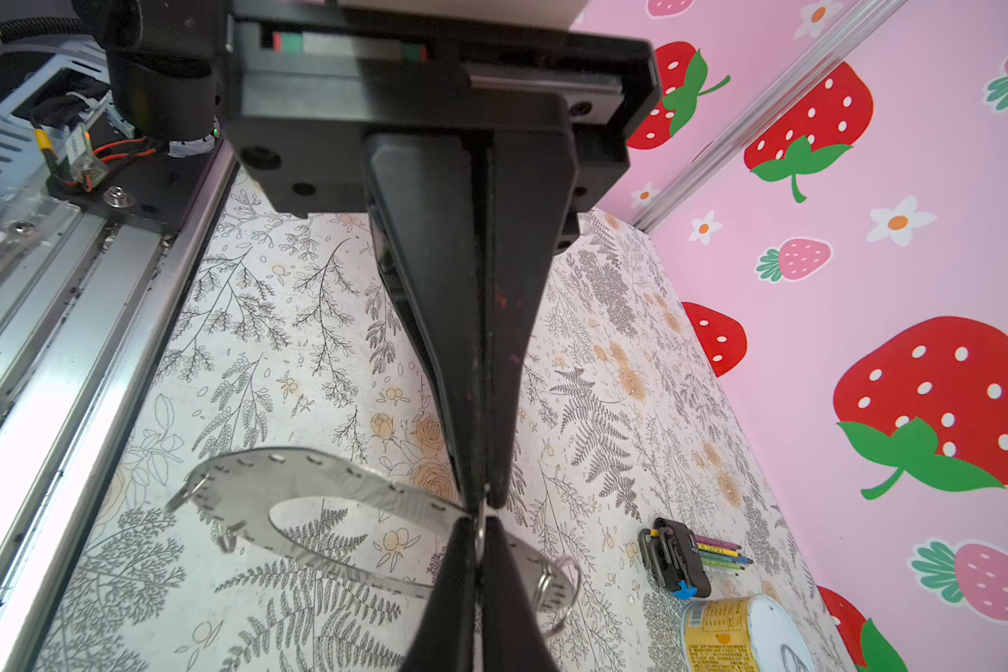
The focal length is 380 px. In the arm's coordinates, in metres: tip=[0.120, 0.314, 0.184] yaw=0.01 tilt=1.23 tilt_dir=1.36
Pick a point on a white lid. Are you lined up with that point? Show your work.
White lid: pixel (782, 642)
Where the gripper would land if lowered vertically: (306, 611)
Gap right in the image ~ 0.352 m
Gap up in the image ~ -0.011 m
Image right, in the arm's axes = (cos(yaw), sin(yaw)) = (cos(0.01), sin(0.01)) = (1.000, 0.010)
Image up, in the arm's axes = (-sin(yaw), cos(yaw)) = (-0.010, 1.000)
Move = gap right * image right + gap up * image up = 0.352 * (1.000, 0.010) + (-0.011) * (-0.010, 1.000) = (0.352, -0.007) m
New position = tip + move = (0.120, 0.314) + (0.352, -0.007) = (0.472, 0.307) m
Distance to move = sqrt(0.352**2 + (-0.007)**2) = 0.352 m
Lined up (within 0.02 m)? 0.352 >= 0.02, so no
